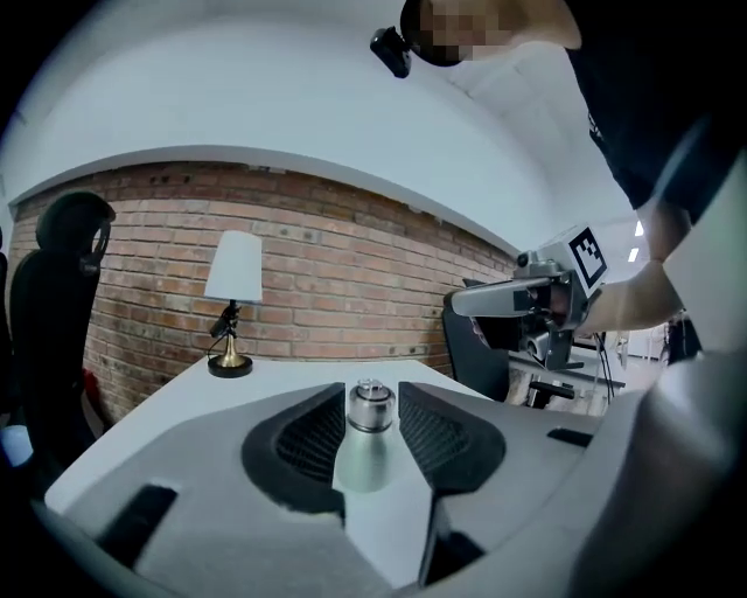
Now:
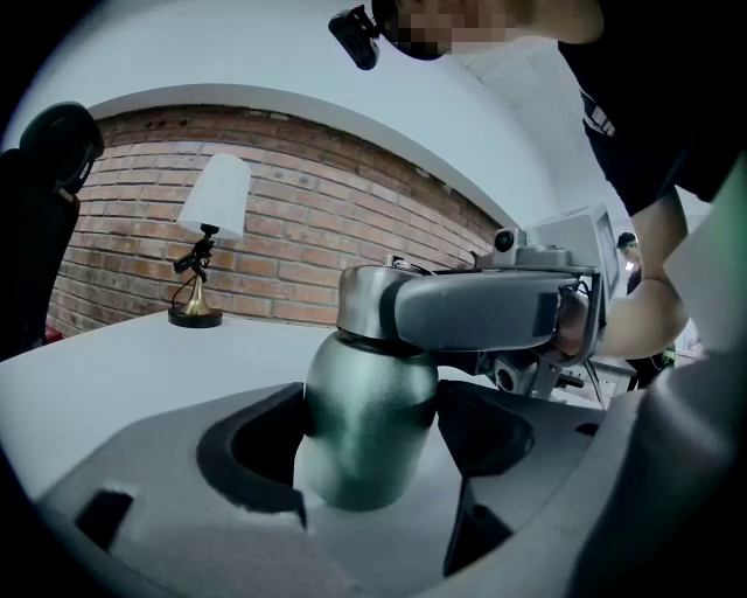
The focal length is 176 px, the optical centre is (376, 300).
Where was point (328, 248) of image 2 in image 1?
[334, 294]
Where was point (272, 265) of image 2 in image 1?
[288, 314]
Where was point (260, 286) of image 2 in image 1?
[280, 332]
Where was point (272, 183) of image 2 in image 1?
[280, 241]
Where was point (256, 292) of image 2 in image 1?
[276, 337]
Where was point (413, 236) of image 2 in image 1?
[409, 272]
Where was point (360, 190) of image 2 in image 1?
[358, 238]
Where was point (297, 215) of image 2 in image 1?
[304, 268]
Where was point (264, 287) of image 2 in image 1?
[283, 333]
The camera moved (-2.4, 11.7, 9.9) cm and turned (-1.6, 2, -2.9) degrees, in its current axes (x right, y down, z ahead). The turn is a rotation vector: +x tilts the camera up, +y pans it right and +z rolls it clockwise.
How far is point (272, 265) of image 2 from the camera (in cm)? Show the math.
Same point in image 1: (288, 314)
Lens distortion: too large to triangulate
Estimated depth ≈ 46.0 cm
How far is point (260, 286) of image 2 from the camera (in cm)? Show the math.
Same point in image 1: (280, 332)
Lens distortion: too large to triangulate
Estimated depth ≈ 44.9 cm
